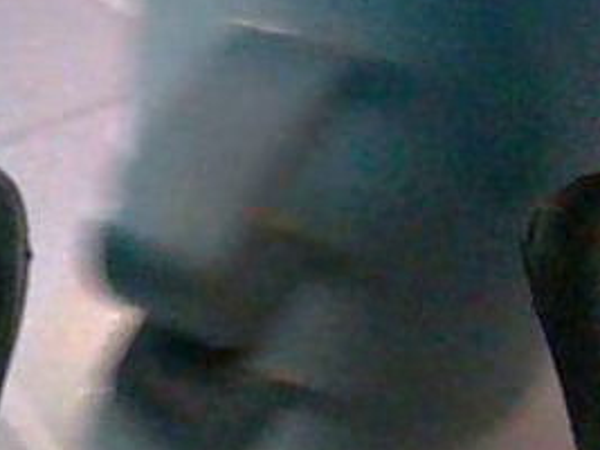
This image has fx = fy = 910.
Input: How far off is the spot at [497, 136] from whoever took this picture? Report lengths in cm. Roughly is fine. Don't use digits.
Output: Eleven centimetres
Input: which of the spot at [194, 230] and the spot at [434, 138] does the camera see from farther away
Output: The spot at [434, 138]
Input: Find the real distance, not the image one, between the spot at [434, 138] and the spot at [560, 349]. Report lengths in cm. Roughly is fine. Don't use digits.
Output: Three centimetres
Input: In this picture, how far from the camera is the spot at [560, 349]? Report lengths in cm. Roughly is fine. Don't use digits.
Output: Ten centimetres
